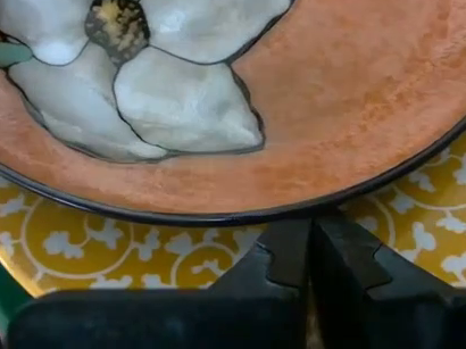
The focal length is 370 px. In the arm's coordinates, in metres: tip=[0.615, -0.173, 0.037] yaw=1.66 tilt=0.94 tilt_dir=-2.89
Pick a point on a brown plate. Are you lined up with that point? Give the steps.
Brown plate: at (365, 66)
Going straight down, the gripper lands at: (307, 212)
Error right in the picture: about 0.023 m
Error up in the picture: about 0.042 m
Picture right, in the arm's axes = (cos(yaw), sin(yaw)) = (cos(1.66), sin(1.66)) = (-0.089, 0.996)
Picture up, in the arm's axes = (-sin(yaw), cos(yaw)) = (-0.996, -0.089)
Move = error right * picture right + error up * picture up = 0.023 * (-0.089, 0.996) + 0.042 * (-0.996, -0.089) = (-0.044, 0.019) m
New position = tip + move = (0.615, -0.173) + (-0.044, 0.019) = (0.571, -0.154) m
Length of the move = sqrt((-0.044)^2 + 0.019^2) = 0.048 m
Lined up (within 0.02 m)? 0.048 >= 0.02, so no
